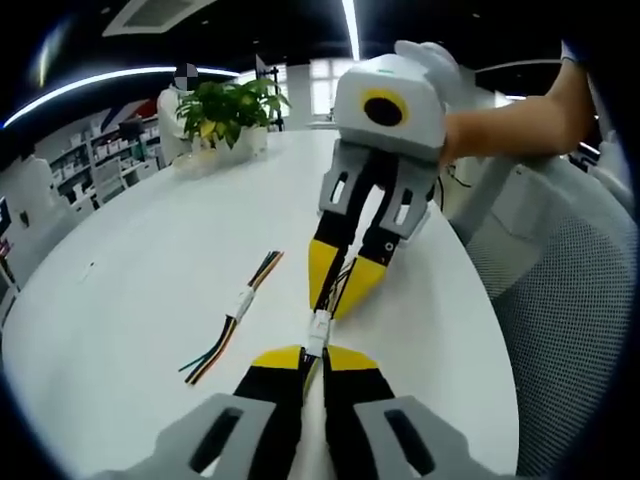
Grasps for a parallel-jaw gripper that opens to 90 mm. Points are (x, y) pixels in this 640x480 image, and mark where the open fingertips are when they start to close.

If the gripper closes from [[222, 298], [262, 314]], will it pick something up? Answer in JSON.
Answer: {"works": true}

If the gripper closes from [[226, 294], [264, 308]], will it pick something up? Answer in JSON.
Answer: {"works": true}

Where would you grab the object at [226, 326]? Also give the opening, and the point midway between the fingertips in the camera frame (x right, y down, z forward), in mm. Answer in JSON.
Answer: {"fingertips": [[230, 295], [261, 304]], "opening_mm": 33, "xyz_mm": [-64, 46, 176]}

